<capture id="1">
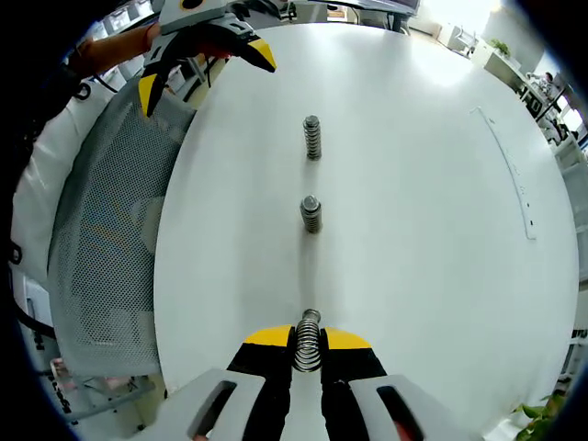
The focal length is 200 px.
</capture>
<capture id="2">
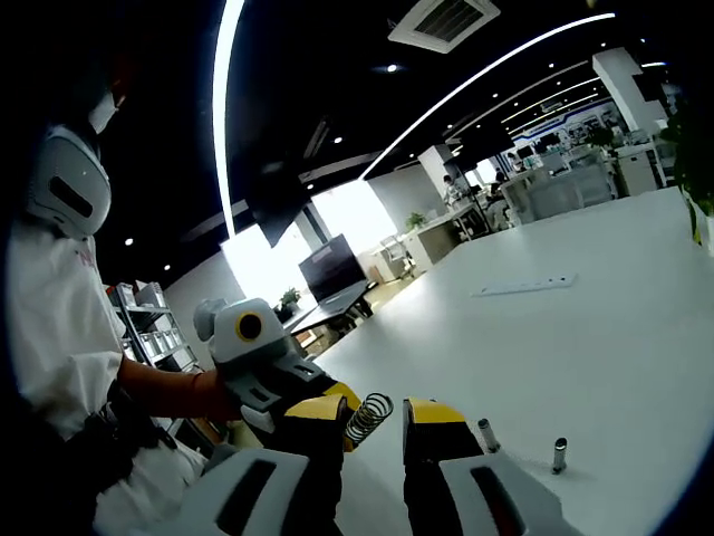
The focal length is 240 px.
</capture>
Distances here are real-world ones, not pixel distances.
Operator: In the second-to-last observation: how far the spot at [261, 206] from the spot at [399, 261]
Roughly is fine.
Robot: Just about 15 cm.
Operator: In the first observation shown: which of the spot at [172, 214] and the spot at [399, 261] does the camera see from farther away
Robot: The spot at [172, 214] is further.
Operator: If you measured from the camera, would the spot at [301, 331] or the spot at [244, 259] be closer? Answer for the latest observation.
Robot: That would be the spot at [301, 331].
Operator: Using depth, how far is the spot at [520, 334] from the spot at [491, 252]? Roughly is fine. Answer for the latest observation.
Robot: Close to 58 cm.
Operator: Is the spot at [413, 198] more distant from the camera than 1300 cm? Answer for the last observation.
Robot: No
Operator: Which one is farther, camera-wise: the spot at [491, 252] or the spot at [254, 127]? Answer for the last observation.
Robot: It would be the spot at [254, 127].
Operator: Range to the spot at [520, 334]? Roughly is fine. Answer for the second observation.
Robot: 35 cm from the camera.
